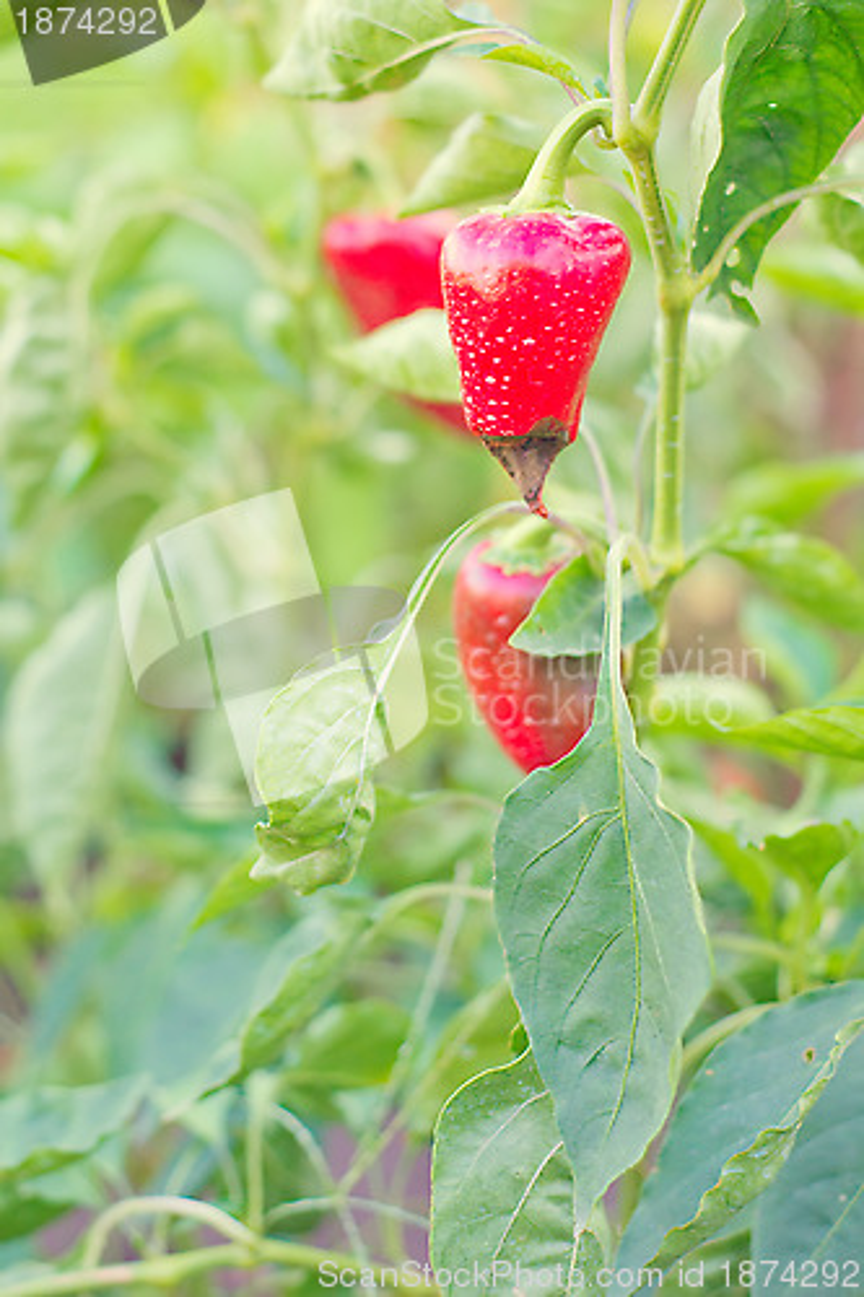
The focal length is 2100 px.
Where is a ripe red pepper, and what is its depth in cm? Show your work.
Location: (530, 328)
Edge pixels: (528, 504), (540, 214)
Apparent span = √((540 - 528)² + (504 - 214)²) = 290 px
Real span ≈ 7.1 cm
Depth = focal length × real span / apparent span = 2100 × 7.1 / 290 = 51.4 cm
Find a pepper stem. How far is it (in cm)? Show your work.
Location: (559, 159)
Edge pixels: (515, 214), (600, 99)
Apparent span = √((600 - 515)² + (214 - 99)²) = 143 px
Real span ≈ 3.5 cm
Depth = focal length × real span / apparent span = 2100 × 3.5 / 143 = 51.4 cm
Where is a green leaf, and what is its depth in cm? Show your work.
Location: (600, 932)
Edge pixels: (585, 1217), (611, 553)
Apparent span = √((611 - 585)² + (1217 - 553)²) = 665 px
Real span ≈ 16.3 cm
Depth = focal length × real span / apparent span = 2100 × 16.3 / 665 = 51.5 cm
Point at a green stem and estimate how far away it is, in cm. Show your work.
Location: (670, 442)
Edge pixels: (668, 566), (673, 309)
Apparent span = √((673 - 668)² + (566 - 309)²) = 257 px
Real span ≈ 7.0 cm
Depth = focal length × real span / apparent span = 2100 × 7.0 / 257 = 57.2 cm
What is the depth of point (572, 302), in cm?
51.0
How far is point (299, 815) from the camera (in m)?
0.515
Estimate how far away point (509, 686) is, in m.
0.605
